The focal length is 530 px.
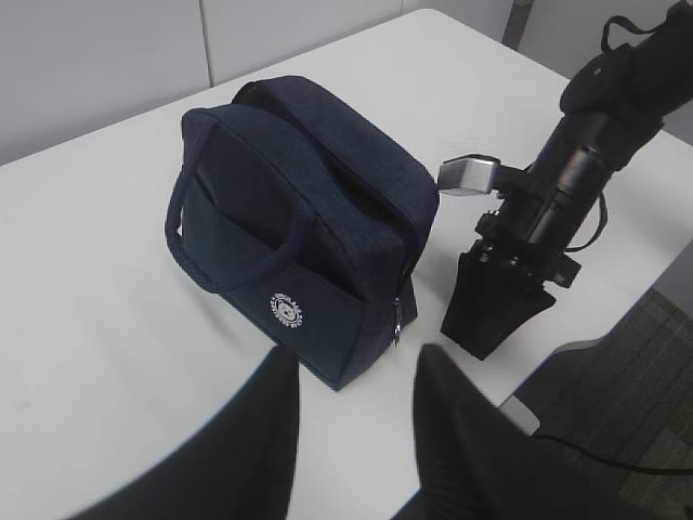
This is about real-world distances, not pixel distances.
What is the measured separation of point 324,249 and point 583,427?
3.895ft

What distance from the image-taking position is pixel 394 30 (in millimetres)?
960

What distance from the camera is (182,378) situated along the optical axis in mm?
472

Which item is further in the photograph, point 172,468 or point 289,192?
point 289,192

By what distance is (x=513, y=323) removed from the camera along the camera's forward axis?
421 millimetres

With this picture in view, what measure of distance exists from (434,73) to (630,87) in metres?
0.507

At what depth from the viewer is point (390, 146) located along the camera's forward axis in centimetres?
41.9

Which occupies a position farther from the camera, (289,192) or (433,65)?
(433,65)

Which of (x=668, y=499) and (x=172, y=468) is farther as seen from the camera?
(x=668, y=499)

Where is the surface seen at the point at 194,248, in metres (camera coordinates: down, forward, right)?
(0.006, 0.491, -0.140)

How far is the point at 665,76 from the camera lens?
14.83 inches

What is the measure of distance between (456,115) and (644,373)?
3.358 feet

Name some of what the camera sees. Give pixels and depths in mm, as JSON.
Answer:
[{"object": "bag", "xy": [304, 237], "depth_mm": 366}]

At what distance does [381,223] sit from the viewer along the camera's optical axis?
1.224 ft

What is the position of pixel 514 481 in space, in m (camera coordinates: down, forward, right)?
(0.031, 0.069, 0.022)

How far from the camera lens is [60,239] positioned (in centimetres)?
56.8

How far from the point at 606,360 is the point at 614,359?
0.074ft

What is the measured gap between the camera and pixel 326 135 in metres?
0.397
